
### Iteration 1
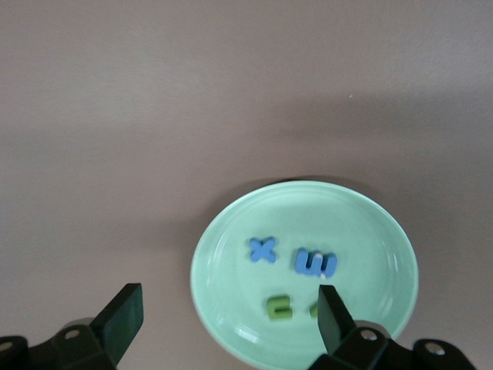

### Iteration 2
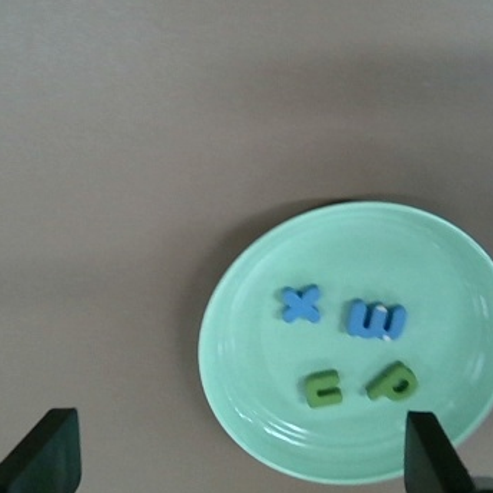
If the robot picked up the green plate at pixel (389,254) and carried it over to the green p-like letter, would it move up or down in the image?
down
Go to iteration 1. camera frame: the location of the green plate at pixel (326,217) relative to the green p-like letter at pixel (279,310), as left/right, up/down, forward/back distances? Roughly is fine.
right by 4 cm, up by 9 cm and back by 3 cm
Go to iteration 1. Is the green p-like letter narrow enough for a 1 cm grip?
no
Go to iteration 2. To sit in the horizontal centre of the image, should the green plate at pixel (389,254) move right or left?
left
